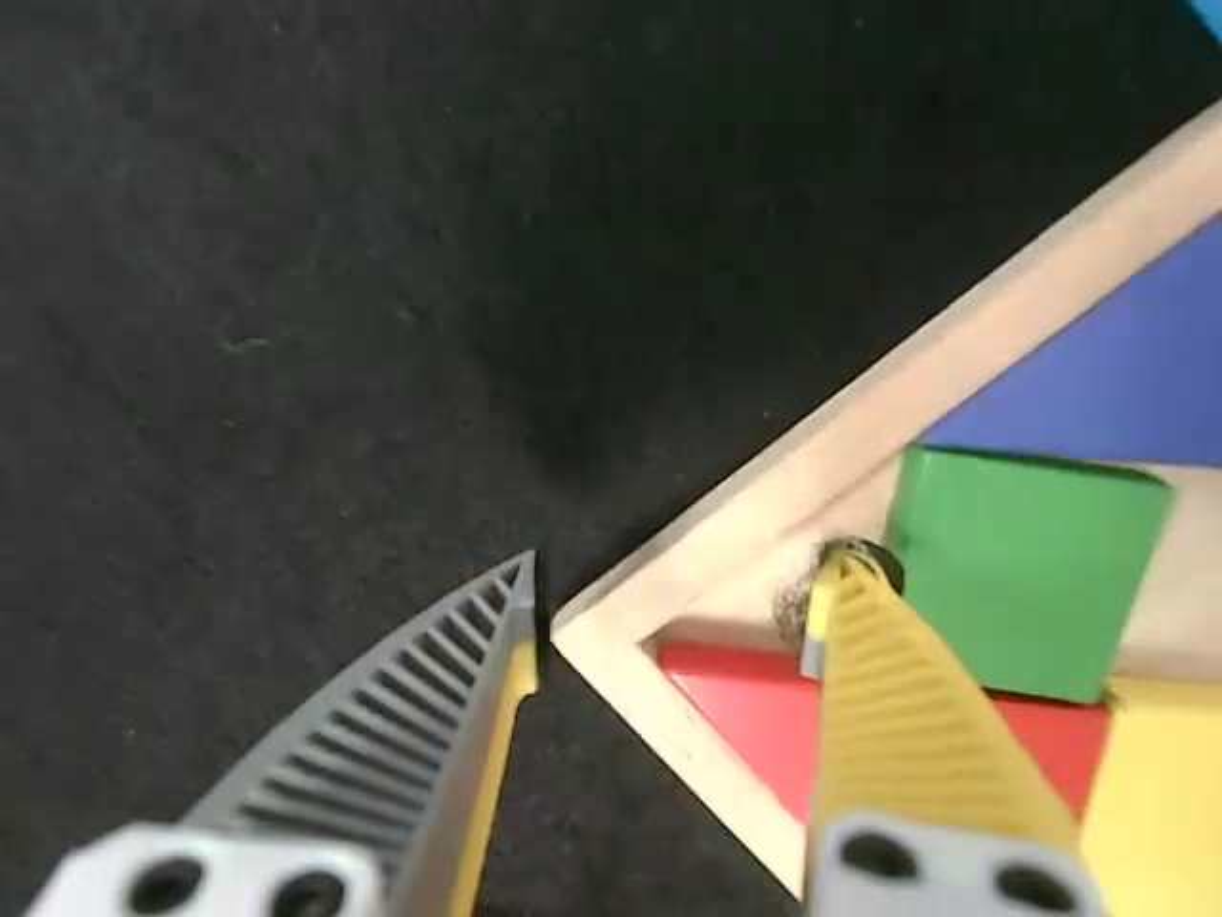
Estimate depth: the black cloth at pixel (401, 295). 126 millimetres.
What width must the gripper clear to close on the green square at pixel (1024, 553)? 34 millimetres.
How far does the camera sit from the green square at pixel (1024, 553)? 124 millimetres.
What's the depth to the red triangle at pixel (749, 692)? 133 millimetres.
